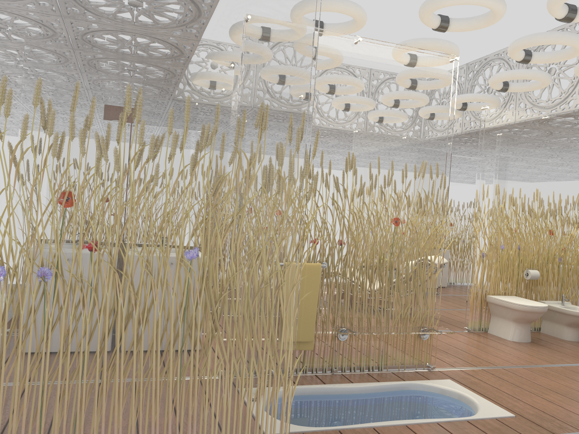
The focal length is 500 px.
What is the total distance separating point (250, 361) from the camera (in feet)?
7.72

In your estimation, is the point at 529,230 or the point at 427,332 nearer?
the point at 427,332

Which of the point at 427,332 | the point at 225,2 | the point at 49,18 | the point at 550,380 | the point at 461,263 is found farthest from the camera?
the point at 461,263

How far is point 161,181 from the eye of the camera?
2.20 m

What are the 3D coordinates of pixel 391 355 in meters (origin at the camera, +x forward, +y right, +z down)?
(4.02, 0.82, 1.11)

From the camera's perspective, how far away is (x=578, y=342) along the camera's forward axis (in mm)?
5665

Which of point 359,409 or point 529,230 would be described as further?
point 529,230

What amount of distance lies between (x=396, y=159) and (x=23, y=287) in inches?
111

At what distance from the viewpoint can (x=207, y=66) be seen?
2247 mm

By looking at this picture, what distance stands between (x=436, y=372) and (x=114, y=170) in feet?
10.4

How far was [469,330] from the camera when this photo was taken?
5.75 m

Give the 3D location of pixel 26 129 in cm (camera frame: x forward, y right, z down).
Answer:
(203, -106, -35)

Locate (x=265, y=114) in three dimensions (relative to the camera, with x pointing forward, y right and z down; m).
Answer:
(2.34, -0.11, -0.48)

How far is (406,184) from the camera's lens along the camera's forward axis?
13.1 feet

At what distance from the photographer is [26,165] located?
2.03 m

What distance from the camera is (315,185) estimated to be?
249cm

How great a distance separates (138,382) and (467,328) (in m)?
4.53

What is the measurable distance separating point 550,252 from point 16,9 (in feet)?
19.8

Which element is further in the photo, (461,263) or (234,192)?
(461,263)

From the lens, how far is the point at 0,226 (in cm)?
201

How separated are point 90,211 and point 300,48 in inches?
47.7

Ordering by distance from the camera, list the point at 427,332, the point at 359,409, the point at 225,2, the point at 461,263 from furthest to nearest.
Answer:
the point at 461,263, the point at 427,332, the point at 359,409, the point at 225,2

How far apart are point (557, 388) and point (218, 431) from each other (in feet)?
9.65
